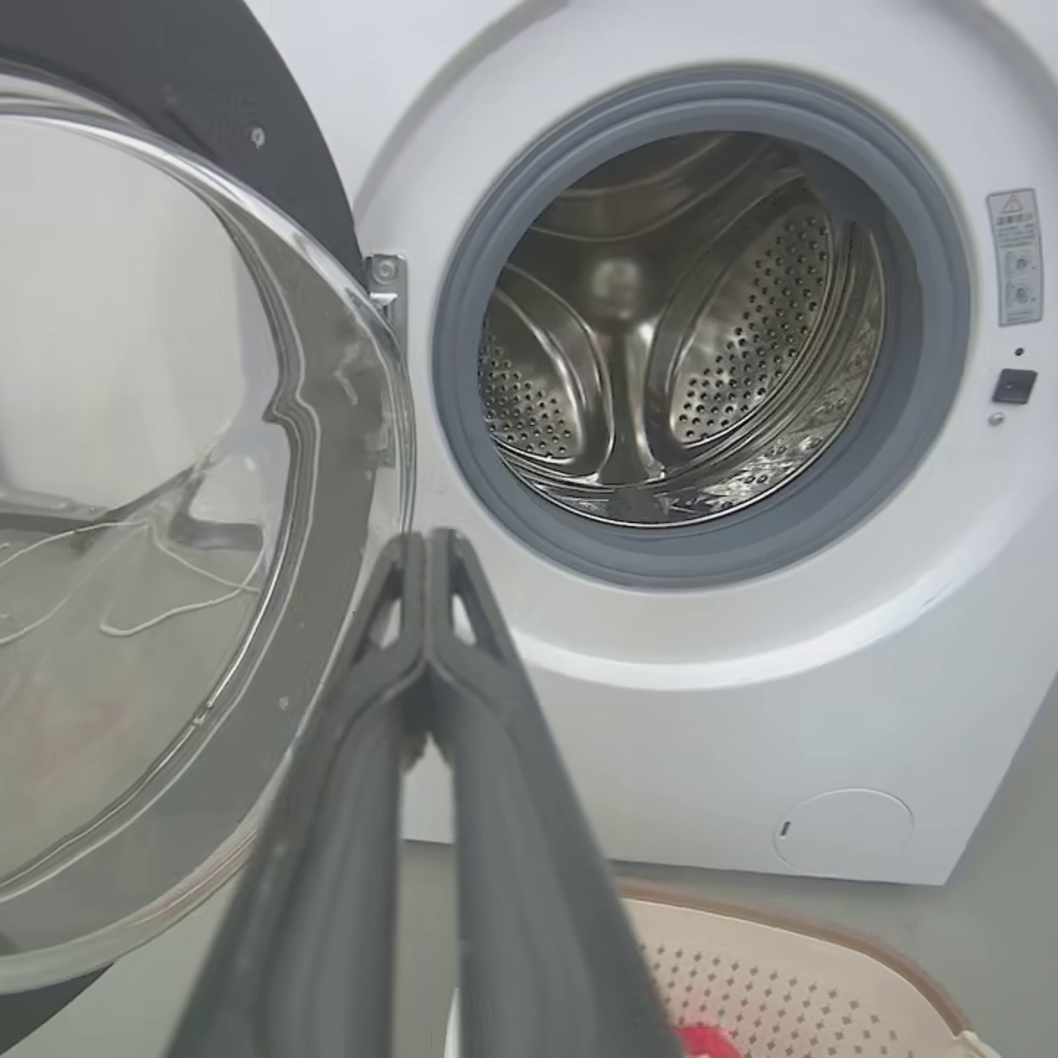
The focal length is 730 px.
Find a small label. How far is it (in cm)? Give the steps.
Pixel: (1011, 203)
Endpoints: (1011, 191), (1024, 323)
Apparent size = sqrt((1024 - 1011)**2 + (323 - 191)**2) = 133 px
Physical size ~ 8.0 cm
Distance = focal length * physical size / apparent size = 730 * 8.0 / 133 = 43.9 cm
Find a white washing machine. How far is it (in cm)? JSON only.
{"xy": [678, 259], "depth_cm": 80.0}
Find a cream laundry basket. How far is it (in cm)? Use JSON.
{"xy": [808, 994], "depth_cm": 48.4}
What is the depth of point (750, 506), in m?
0.552
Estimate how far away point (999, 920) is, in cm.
63.4
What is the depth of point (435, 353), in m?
0.490
